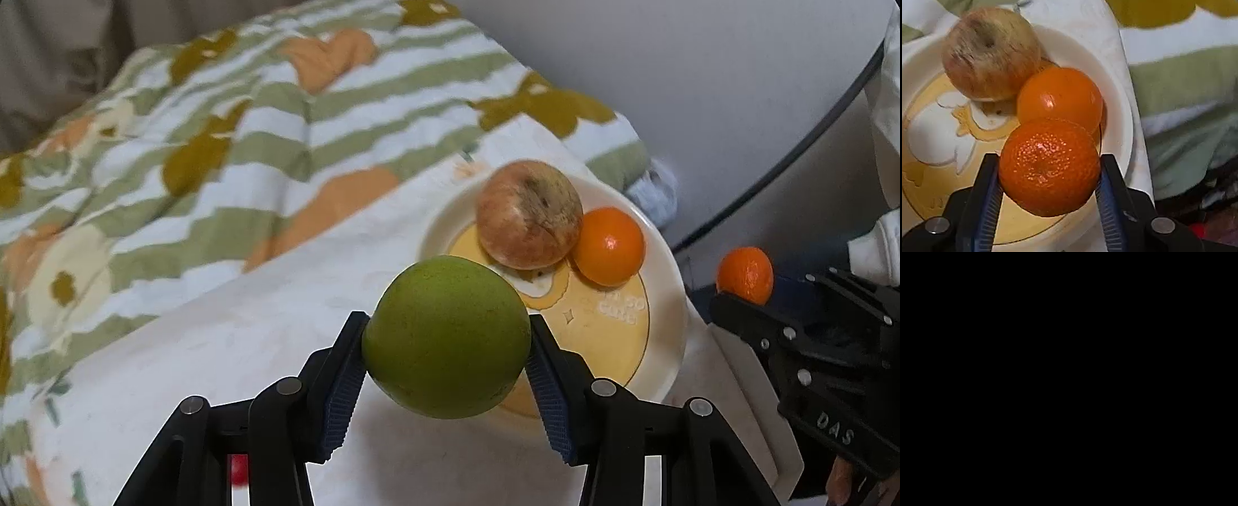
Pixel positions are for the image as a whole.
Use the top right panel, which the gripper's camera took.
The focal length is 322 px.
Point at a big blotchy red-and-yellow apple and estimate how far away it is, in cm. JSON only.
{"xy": [991, 54], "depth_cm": 21.4}
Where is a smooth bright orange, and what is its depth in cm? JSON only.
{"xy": [1059, 99], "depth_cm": 20.6}
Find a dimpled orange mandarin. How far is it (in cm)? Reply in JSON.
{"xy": [1049, 167], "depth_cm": 10.0}
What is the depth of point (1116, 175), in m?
0.101
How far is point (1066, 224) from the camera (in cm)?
19.1
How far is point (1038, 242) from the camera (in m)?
0.180
